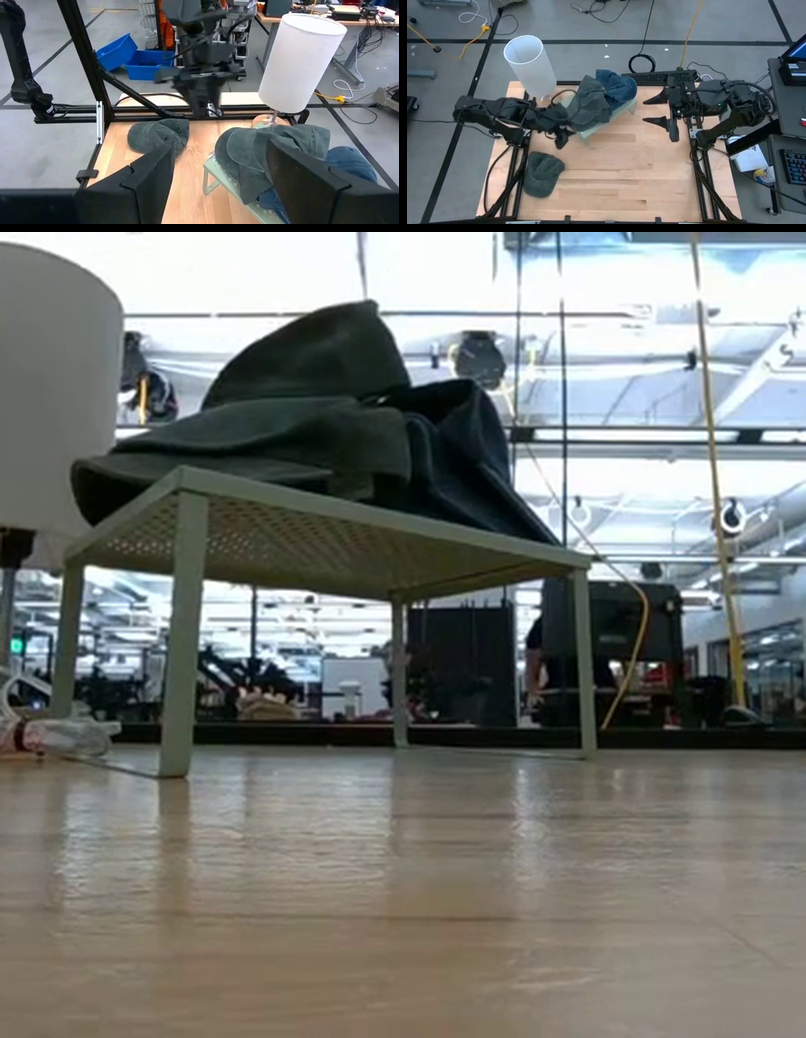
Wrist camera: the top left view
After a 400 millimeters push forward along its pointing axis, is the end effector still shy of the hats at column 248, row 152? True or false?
False

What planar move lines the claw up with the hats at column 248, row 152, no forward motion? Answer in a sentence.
The end effector points straight at the hats at column 248, row 152 after shifting 94 millimeters to the right and 178 millimeters down.

